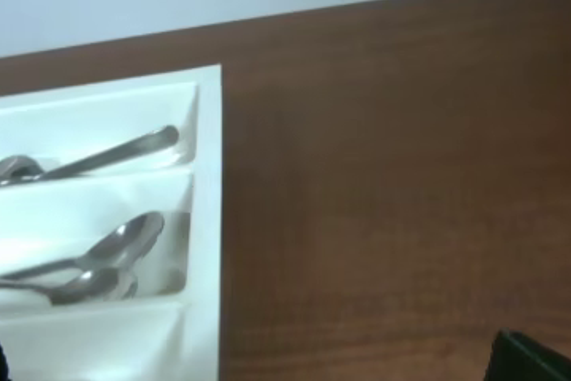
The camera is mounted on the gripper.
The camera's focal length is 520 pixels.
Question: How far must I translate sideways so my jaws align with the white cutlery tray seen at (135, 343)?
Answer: Left 2.2 inches

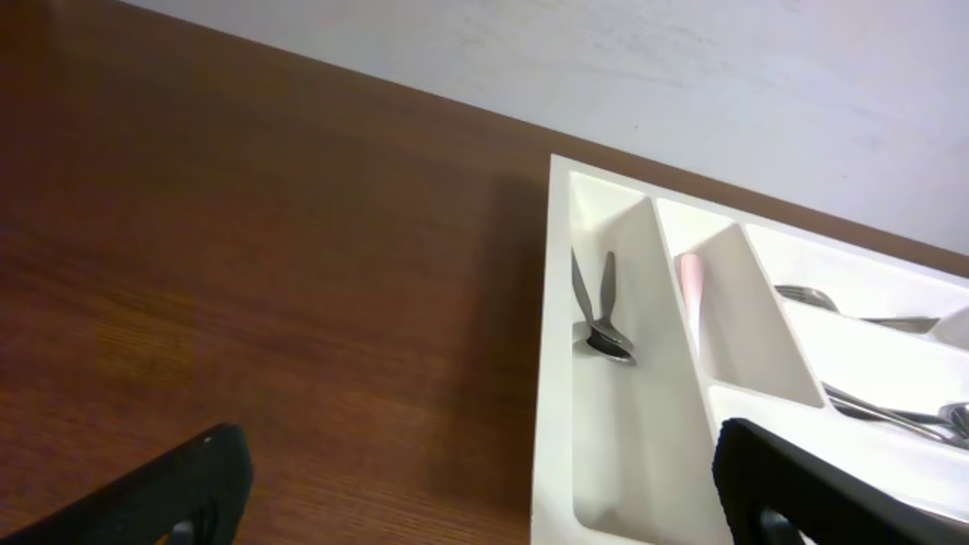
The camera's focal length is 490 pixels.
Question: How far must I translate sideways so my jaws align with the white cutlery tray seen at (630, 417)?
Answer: Right 3.5 inches

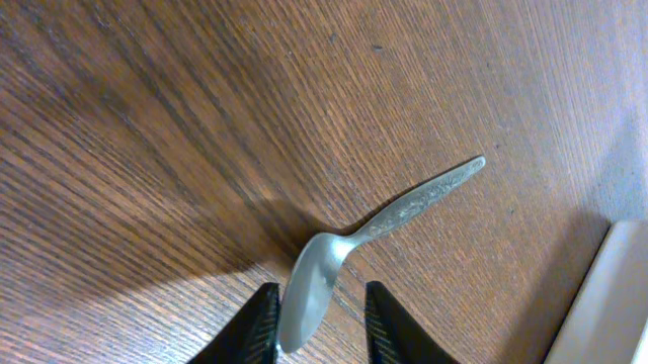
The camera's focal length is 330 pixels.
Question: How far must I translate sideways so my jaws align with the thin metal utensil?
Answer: Right 0.1 inches

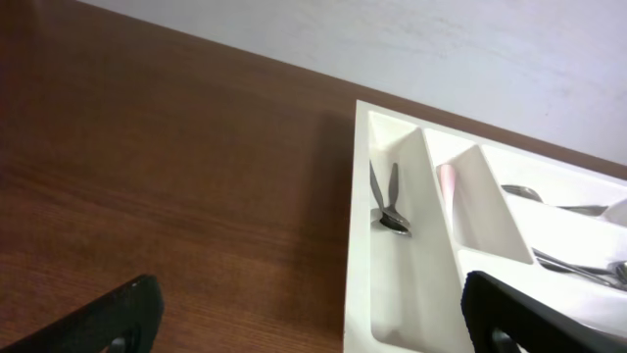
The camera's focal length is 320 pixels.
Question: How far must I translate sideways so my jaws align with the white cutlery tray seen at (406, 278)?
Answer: Right 3.3 inches

